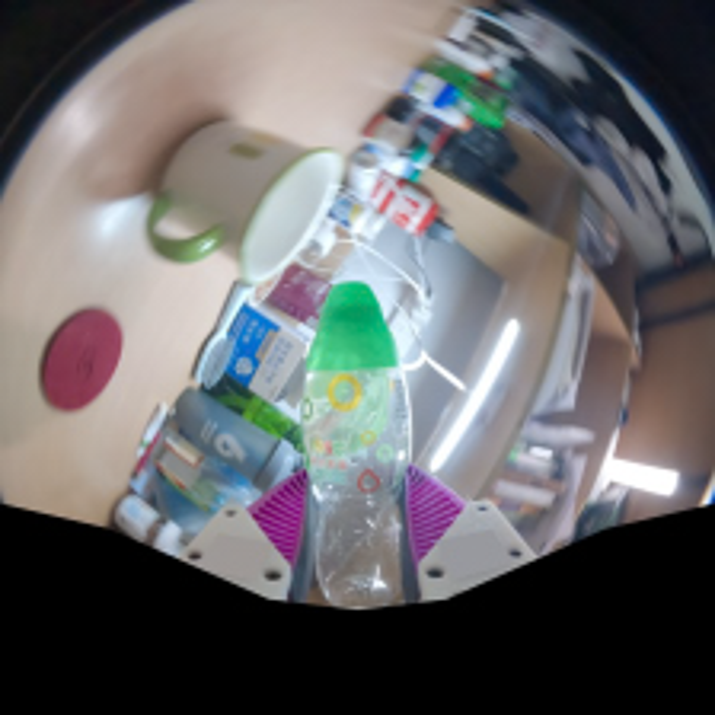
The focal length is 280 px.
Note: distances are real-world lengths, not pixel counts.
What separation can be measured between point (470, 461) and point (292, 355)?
1.100ft

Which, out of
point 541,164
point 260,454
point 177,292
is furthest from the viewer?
point 541,164

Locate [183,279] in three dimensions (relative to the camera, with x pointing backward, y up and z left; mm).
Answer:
(-224, 74, 168)

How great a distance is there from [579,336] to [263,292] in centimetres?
49.4

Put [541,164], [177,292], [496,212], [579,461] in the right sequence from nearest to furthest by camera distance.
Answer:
[177,292] < [579,461] < [496,212] < [541,164]

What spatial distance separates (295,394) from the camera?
0.45 meters

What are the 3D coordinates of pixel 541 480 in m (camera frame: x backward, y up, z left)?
(-0.392, -0.229, -0.338)

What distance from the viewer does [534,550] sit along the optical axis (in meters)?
0.37

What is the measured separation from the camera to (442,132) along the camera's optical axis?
1.321 feet

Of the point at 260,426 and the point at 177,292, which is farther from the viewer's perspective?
the point at 260,426

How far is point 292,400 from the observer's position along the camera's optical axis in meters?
0.46

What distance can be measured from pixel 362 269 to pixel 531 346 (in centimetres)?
46.8

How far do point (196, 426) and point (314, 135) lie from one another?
42.1 centimetres

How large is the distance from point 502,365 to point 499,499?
0.23m

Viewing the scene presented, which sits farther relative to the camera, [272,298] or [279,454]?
[272,298]

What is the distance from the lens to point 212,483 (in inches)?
13.76

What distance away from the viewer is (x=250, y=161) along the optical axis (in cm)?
10.8

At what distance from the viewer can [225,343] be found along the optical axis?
38.6cm

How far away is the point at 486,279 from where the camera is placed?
2.589 feet

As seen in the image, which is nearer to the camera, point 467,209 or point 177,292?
point 177,292

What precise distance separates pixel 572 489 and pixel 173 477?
2.371 feet

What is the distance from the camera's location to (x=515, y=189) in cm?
69.3

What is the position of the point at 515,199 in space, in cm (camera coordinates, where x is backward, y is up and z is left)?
(-72.4, 53.3, -53.8)
